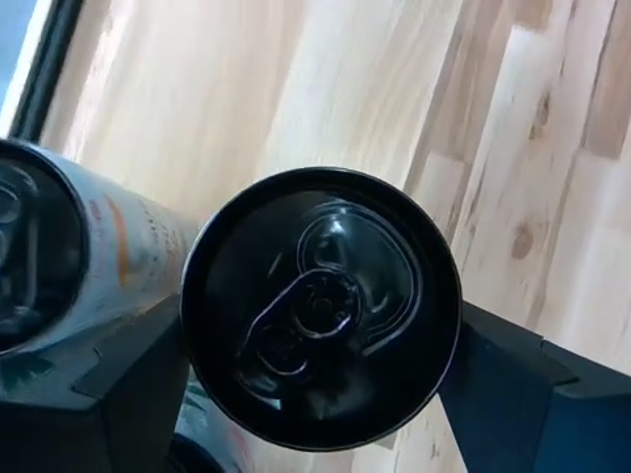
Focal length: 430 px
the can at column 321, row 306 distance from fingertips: 1.6 cm
